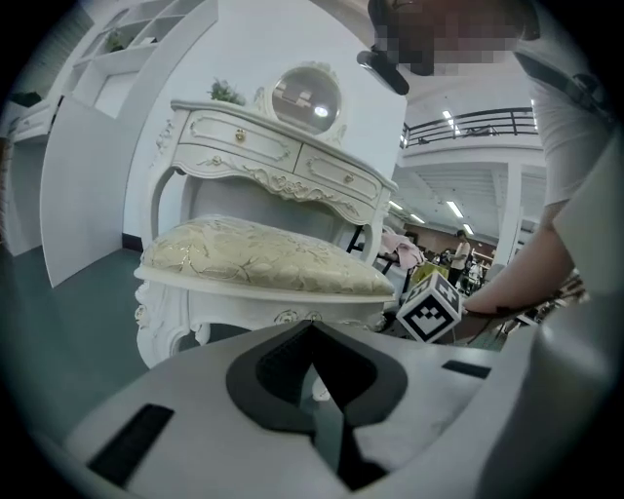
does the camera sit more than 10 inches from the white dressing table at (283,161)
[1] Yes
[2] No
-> 1
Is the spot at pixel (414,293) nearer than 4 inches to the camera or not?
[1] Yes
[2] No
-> 2
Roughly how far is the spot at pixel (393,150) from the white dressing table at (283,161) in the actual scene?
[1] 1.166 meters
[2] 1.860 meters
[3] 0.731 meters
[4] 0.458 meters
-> 1
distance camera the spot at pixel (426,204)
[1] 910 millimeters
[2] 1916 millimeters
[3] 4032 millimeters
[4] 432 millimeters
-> 3
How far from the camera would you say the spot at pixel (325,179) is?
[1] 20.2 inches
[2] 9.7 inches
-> 1
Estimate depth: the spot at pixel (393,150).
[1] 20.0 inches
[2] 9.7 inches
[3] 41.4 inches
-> 3
